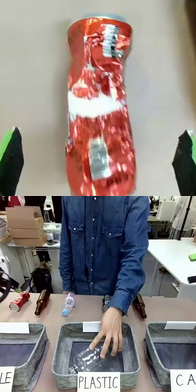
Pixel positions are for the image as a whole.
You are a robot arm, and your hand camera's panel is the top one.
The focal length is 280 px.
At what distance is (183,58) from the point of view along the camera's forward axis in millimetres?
258

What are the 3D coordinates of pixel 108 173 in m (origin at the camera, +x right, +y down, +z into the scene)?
(0.008, 0.053, 0.192)

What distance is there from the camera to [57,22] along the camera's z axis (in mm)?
231

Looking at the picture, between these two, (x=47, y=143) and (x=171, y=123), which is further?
(x=171, y=123)

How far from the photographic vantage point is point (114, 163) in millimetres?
194

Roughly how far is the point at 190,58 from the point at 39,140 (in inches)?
6.30

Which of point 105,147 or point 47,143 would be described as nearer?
point 105,147

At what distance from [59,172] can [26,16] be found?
0.449 ft

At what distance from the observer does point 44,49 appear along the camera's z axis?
0.753ft

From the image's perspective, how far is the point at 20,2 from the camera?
224 millimetres

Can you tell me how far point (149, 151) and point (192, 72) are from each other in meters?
0.09

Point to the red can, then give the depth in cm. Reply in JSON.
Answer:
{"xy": [99, 115], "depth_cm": 19.5}

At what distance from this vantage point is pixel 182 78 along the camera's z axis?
258 mm

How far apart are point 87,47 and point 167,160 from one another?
138 millimetres

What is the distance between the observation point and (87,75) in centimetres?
19.1

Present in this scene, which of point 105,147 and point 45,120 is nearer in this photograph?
point 105,147

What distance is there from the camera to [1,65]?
222 mm

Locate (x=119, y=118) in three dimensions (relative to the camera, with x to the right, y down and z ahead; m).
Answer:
(0.015, 0.015, 0.198)
